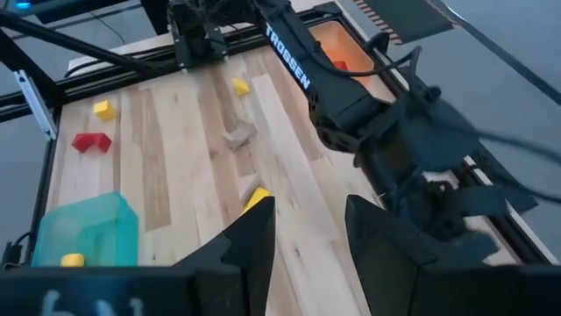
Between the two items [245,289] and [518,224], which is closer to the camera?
[245,289]

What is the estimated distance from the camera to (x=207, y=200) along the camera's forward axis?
512 millimetres

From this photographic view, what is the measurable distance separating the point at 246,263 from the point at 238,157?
1.653 feet

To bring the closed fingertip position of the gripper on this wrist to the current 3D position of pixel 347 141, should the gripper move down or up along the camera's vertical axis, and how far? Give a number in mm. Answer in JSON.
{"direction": "up", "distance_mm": 39}

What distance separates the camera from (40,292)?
0.037 metres

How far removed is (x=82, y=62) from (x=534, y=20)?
2.708 m

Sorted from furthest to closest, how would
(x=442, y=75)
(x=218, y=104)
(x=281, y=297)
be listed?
(x=442, y=75) > (x=218, y=104) > (x=281, y=297)

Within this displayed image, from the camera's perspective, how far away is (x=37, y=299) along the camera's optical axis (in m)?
0.037

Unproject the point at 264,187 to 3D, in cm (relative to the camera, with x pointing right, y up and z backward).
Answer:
(-3.6, -4.9, -51.7)

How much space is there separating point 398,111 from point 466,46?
7.114 feet

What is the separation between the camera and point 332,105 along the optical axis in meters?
0.327

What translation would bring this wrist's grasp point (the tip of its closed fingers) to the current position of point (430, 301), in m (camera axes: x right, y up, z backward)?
(0.017, -0.008, 0.056)

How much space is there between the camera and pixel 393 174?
0.285 meters

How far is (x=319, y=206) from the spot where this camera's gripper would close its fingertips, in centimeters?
38.5

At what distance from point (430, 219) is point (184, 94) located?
586 millimetres

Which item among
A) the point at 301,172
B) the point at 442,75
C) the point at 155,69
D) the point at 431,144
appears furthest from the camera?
the point at 442,75

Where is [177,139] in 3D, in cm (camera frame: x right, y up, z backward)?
(-22.4, 4.4, -59.9)

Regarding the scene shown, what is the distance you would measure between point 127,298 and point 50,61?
0.952m

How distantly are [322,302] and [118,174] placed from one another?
0.449 metres

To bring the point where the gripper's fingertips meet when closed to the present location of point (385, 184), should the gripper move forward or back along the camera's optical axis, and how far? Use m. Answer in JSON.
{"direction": "forward", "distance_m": 0.190}

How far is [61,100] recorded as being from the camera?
68.8 cm

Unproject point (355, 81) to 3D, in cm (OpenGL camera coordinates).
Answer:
(8.6, 9.5, -34.1)

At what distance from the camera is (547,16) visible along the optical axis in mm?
2001

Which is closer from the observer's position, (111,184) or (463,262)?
(463,262)

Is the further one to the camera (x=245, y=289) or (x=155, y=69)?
(x=155, y=69)

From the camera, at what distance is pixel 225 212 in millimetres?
496

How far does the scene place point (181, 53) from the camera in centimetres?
70.4
